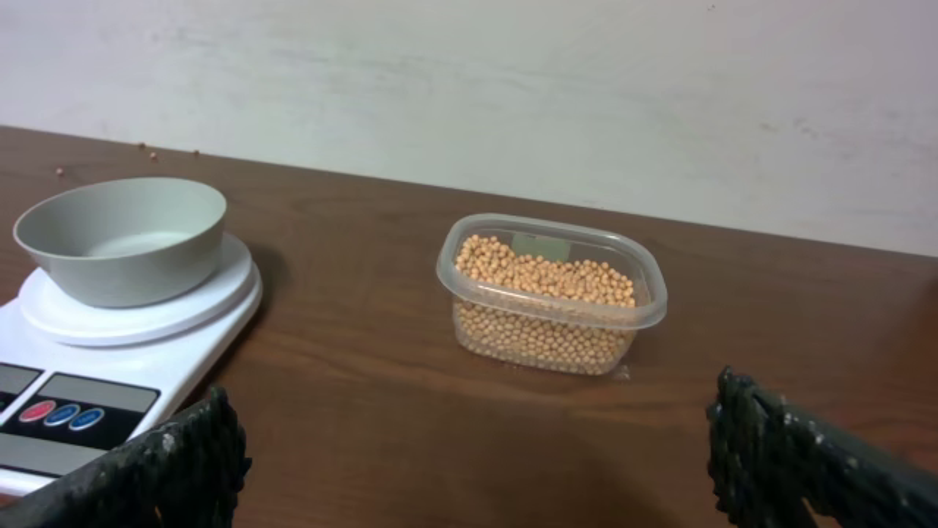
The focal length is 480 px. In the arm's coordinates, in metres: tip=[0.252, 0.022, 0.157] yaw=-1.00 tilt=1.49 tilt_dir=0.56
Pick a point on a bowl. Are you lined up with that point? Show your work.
Bowl: at (122, 236)
Where the gripper would land if lowered vertically: below the picture
Gap right in the picture ≈ -0.253 m
Gap up in the picture ≈ 0.258 m
Picture right, in the arm's axes = (cos(yaw), sin(yaw)) = (cos(-1.00), sin(-1.00)) = (0.540, -0.841)
Picture up, in the arm's axes = (-sin(yaw), cos(yaw)) = (0.841, 0.540)
Move = gap right * picture right + gap up * picture up = -0.253 * (0.540, -0.841) + 0.258 * (0.841, 0.540) = (0.080, 0.352) m
New position = tip + move = (0.252, 0.022) + (0.080, 0.352) = (0.332, 0.374) m
Length of the move = sqrt(0.080^2 + 0.352^2) = 0.361 m
Lined up (within 0.02 m)? 0.361 >= 0.02, so no
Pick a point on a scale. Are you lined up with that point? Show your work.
Scale: at (103, 365)
Where the gripper would land if lowered vertically: below the picture
Gap right in the picture ≈ -0.205 m
Gap up in the picture ≈ 0.149 m
Picture right, in the arm's axes = (cos(yaw), sin(yaw)) = (cos(-1.00), sin(-1.00)) = (0.540, -0.841)
Picture up, in the arm's axes = (-sin(yaw), cos(yaw)) = (0.841, 0.540)
Move = gap right * picture right + gap up * picture up = -0.205 * (0.540, -0.841) + 0.149 * (0.841, 0.540) = (0.015, 0.253) m
New position = tip + move = (0.252, 0.022) + (0.015, 0.253) = (0.267, 0.275) m
Length of the move = sqrt(0.015^2 + 0.253^2) = 0.253 m
Lined up (within 0.02 m)? 0.253 >= 0.02, so no
